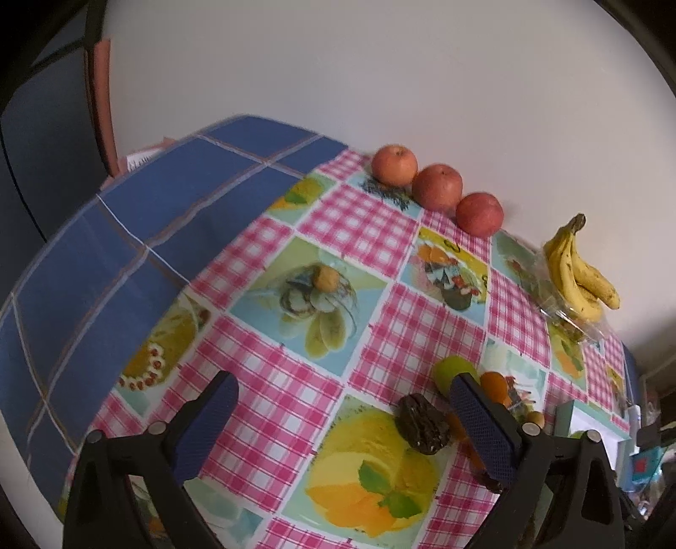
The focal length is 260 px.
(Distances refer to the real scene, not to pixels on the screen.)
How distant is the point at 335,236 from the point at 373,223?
0.183 ft

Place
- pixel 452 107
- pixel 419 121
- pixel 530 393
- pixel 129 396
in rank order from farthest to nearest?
pixel 419 121, pixel 452 107, pixel 530 393, pixel 129 396

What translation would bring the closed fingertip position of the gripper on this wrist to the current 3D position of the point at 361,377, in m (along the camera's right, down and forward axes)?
(0.016, 0.033, 0.081)

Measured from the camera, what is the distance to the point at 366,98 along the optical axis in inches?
14.02

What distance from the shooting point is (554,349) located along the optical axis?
10.78 inches

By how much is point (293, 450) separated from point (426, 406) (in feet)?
0.355

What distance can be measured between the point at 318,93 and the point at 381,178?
22.7 cm

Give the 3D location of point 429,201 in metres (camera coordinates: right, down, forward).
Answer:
(0.127, -0.141, 0.347)

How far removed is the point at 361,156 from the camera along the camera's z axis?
0.416 m

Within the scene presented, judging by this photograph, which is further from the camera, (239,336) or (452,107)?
(452,107)

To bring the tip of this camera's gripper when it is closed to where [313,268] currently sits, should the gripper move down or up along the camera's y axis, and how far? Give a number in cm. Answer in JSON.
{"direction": "up", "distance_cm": 6.3}

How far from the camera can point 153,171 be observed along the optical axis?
293 millimetres

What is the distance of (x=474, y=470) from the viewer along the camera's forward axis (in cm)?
18.1

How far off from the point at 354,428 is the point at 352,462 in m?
0.028

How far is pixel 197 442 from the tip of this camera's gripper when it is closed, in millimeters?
81

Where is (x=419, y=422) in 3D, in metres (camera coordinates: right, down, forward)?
(0.059, 0.096, 0.176)

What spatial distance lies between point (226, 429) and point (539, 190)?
0.538m

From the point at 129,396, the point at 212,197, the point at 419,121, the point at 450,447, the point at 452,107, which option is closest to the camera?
the point at 129,396

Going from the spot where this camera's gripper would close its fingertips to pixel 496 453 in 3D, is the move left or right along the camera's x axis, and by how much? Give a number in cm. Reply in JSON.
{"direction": "right", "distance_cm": 5.2}

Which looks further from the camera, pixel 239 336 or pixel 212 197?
pixel 212 197

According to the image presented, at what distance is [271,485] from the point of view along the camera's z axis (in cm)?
14.9

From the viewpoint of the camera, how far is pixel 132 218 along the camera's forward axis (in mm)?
241

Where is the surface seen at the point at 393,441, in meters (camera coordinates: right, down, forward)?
(0.042, 0.118, 0.187)

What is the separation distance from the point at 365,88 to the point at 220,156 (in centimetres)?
27.1

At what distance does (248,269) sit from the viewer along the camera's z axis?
242 millimetres

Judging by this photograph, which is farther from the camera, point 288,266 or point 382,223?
point 382,223

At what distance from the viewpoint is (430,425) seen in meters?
0.174
